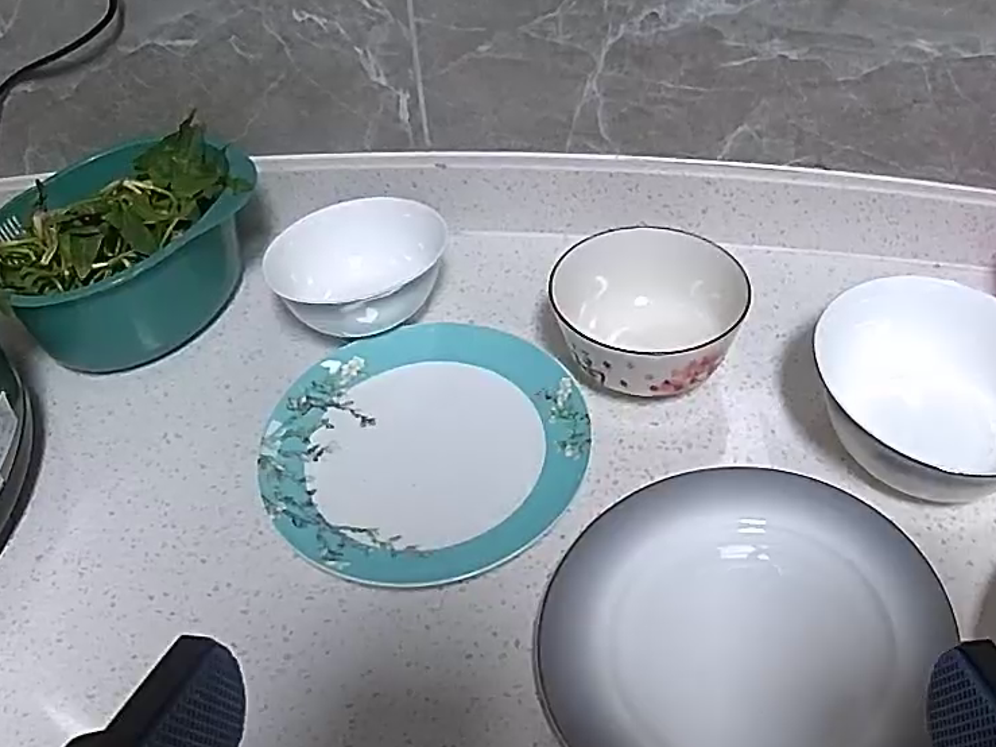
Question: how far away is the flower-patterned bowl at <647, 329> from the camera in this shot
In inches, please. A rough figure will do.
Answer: 19

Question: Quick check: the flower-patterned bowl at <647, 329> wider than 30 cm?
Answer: No.

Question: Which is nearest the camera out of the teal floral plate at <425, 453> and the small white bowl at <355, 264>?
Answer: teal floral plate

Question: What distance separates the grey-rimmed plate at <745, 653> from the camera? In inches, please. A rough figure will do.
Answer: 14

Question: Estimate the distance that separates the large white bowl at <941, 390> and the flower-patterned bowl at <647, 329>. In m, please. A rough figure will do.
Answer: 0.18

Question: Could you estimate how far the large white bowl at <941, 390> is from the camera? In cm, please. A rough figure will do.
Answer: 47

